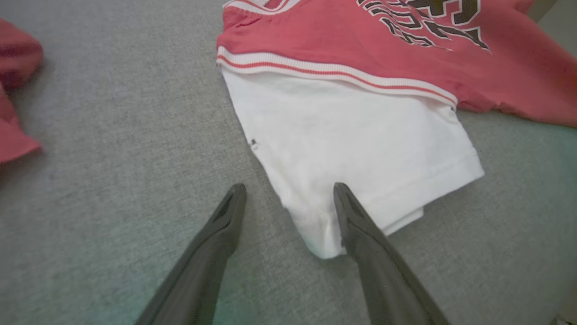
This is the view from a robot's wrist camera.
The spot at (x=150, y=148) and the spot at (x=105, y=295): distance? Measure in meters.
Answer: 0.06 m
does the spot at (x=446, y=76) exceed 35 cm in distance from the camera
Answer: No
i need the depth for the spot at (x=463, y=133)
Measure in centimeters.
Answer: 13 cm
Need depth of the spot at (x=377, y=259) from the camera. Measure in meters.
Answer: 0.07 m
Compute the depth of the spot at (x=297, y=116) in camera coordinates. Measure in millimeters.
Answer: 129 mm
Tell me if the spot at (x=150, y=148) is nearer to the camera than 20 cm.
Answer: Yes
